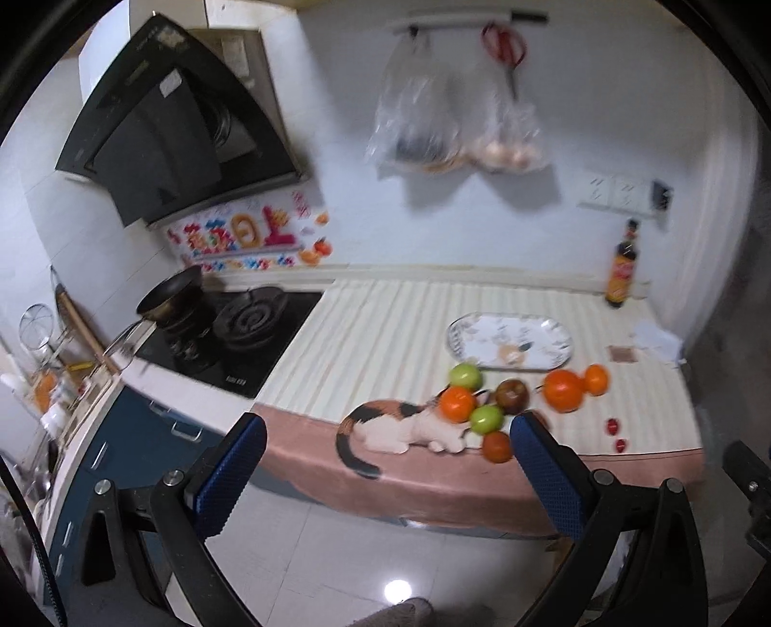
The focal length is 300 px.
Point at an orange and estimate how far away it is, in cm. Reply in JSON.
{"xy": [456, 401], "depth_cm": 47.2}
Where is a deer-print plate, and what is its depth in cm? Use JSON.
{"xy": [488, 340], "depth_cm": 61.4}
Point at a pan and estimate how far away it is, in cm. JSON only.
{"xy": [167, 301], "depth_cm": 73.7}
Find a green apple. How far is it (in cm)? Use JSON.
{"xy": [485, 418], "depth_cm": 43.2}
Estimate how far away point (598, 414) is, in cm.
42.7
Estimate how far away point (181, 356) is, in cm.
74.8
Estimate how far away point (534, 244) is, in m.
0.673
